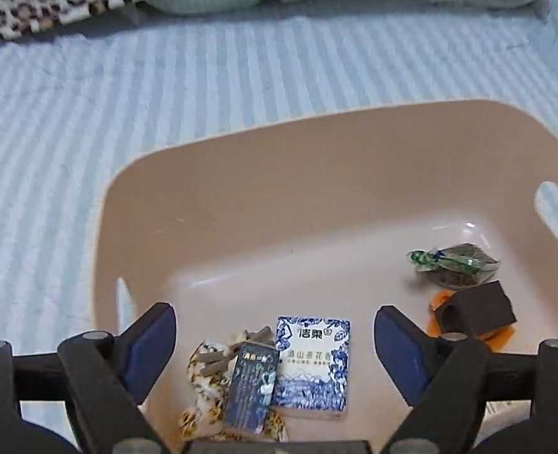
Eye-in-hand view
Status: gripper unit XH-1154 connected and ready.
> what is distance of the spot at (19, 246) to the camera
33.5 cm
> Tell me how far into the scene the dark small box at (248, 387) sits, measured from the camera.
25.3 cm
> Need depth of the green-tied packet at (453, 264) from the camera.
29.7 cm
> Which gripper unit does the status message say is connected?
XH-1154
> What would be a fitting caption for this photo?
A gripper reaches over a beige basket holding a few small items.
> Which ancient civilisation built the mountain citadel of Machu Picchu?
The Inca civilisation built Machu Picchu.
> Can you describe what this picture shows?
A black two-fingered gripper hovers over a beige plastic container with a blue-and-white pack, a small dark box and other little items inside, set on a pale blue striped cloth.
